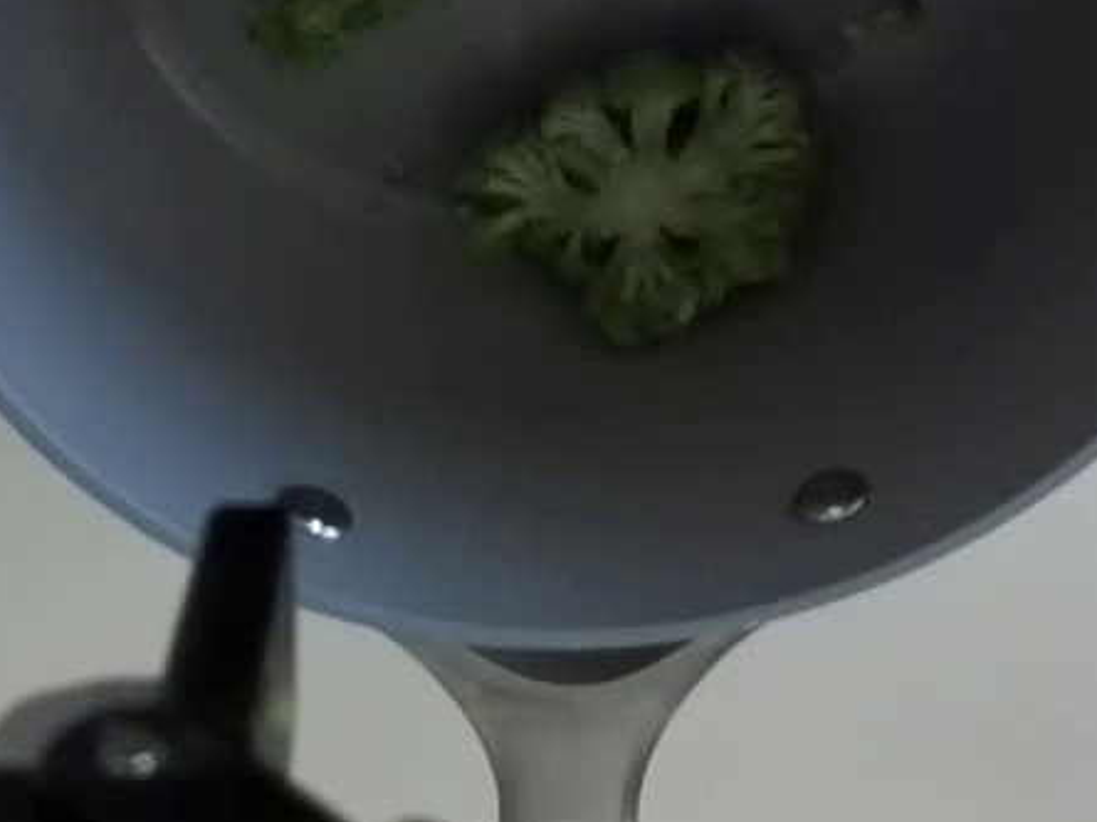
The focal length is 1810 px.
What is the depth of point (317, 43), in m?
0.302
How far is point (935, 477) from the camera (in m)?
0.294
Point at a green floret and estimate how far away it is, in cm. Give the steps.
Location: (651, 198)
Opposite edges: (525, 265), (804, 107)
Apparent size = sqrt((804 - 525)**2 + (265 - 107)**2) = 321 px
Real size ~ 6.0 cm
Depth = focal length * real size / apparent size = 1810 * 6.0 / 321 = 33.8 cm
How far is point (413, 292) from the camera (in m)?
0.345
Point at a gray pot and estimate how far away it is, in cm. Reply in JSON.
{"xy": [571, 440], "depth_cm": 32.1}
